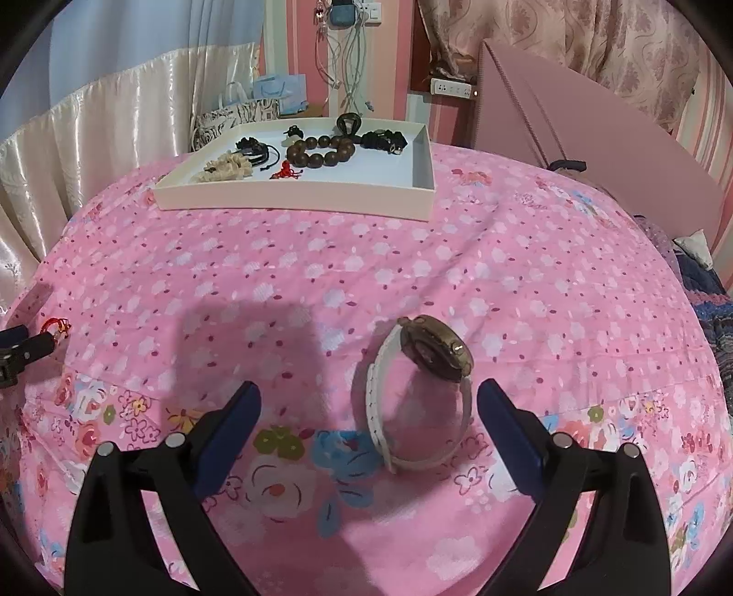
Question: Tell me the distance between the camera and pixel (255, 449). Measure in cm. Answer in a sentence.
Answer: That's 12.3 centimeters.

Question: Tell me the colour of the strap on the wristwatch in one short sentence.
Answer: The strap is white.

Question: Not the pixel distance, the real one: how far is the white tray at (293, 199) from the wristwatch at (424, 389) (cm)? Tell me briefly.
Answer: Approximately 20.6 centimeters.

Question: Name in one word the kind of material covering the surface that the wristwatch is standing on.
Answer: Fabric

Question: What's the distance to the wristwatch at (424, 389) from the camera position (cm)? Answer in a sentence.
Answer: I'd estimate 15.0 centimeters.

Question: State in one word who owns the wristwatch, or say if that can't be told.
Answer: Unknown

Question: Guess how far the white tray at (293, 199) is from the lens. Measure in cm. Answer in a sentence.
Answer: It's about 25.3 centimeters away.

